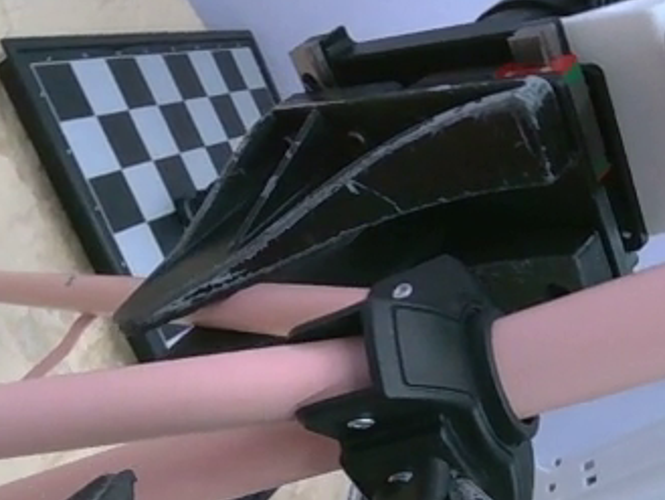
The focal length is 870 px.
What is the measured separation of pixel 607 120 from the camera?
20.7 cm

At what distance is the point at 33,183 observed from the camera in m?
0.505

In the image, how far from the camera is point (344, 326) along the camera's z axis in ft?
0.502

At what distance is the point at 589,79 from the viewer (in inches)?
7.96

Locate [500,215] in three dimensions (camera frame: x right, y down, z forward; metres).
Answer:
(0.040, -0.008, 0.211)

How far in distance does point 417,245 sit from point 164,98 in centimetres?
43.7

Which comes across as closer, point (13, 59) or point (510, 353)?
point (510, 353)

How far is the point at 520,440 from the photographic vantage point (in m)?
0.154

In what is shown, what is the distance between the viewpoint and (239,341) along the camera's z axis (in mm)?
228

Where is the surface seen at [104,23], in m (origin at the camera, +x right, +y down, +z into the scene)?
(-0.160, -0.157, 0.625)

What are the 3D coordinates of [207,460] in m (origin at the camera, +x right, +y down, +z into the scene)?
(-0.026, 0.043, 0.174)

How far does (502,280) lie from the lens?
0.213m

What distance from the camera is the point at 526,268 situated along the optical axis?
209 millimetres

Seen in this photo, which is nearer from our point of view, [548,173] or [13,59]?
[548,173]

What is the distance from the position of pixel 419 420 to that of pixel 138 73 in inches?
19.54

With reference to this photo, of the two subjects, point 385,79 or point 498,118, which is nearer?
point 498,118

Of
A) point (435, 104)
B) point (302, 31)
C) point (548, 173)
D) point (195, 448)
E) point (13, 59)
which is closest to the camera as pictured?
point (195, 448)

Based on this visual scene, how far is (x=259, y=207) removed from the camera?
246mm

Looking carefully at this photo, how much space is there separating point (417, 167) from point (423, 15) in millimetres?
560

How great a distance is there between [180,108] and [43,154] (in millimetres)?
142

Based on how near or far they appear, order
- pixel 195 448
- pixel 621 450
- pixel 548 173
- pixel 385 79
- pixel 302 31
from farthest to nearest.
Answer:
1. pixel 302 31
2. pixel 621 450
3. pixel 385 79
4. pixel 548 173
5. pixel 195 448

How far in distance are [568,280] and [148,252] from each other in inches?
14.76

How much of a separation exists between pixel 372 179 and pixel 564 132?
0.149 feet
